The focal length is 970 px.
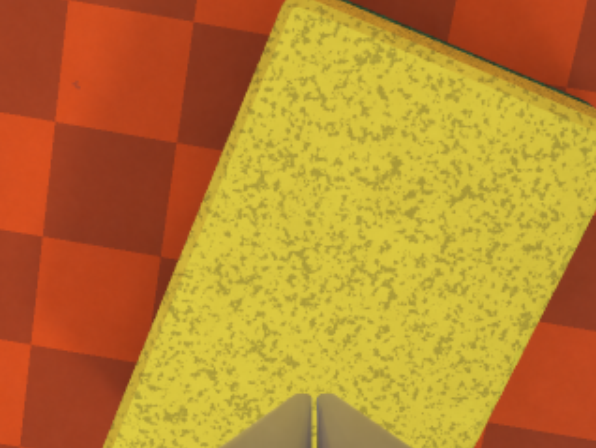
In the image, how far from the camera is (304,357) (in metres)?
0.20

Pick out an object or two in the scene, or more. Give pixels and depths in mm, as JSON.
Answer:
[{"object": "sponge", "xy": [364, 244], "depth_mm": 191}]

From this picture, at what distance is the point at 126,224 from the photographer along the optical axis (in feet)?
0.73

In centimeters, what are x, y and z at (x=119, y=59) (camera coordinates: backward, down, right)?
(-21.1, -3.6, -3.9)

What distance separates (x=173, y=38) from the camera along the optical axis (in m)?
0.21

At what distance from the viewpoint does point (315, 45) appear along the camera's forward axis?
17.9cm

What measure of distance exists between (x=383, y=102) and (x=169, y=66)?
2.13 inches

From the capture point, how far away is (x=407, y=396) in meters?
0.20

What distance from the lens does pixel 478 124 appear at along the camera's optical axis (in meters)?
0.18

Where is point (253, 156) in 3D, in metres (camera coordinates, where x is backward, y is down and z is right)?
(-0.186, -0.013, -0.008)

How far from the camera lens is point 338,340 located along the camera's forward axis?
19.8 centimetres

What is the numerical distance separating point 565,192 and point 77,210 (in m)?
0.11

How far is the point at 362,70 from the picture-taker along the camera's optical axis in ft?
0.59
